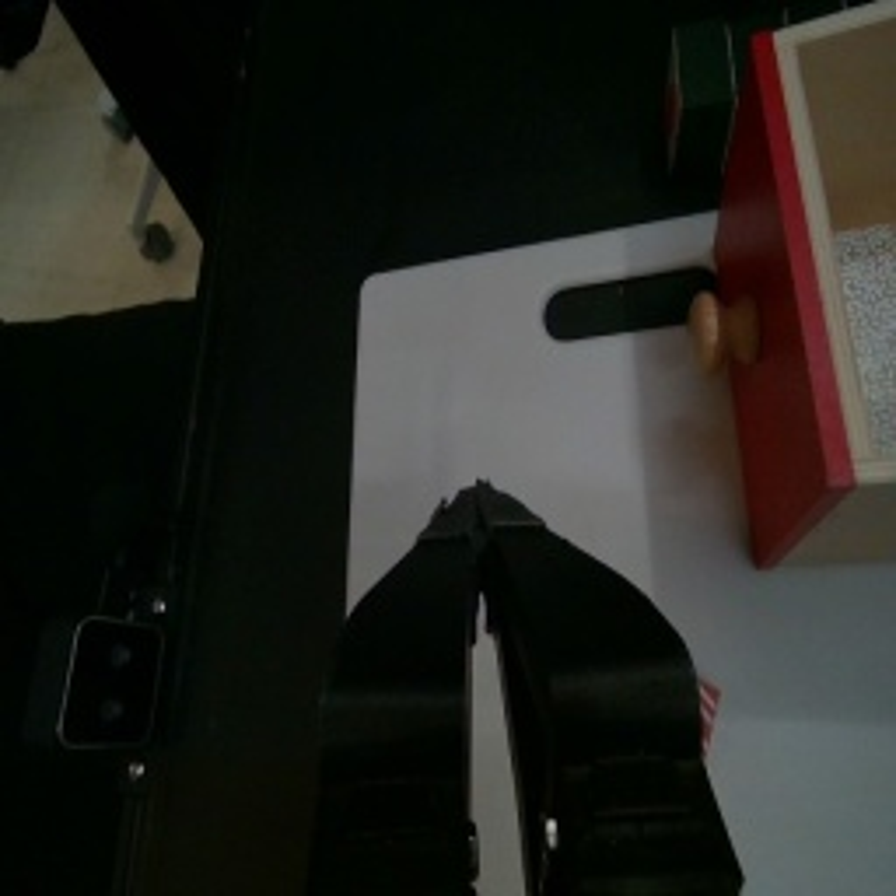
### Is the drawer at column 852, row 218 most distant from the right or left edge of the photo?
Left.

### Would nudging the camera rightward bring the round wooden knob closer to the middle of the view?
Yes.

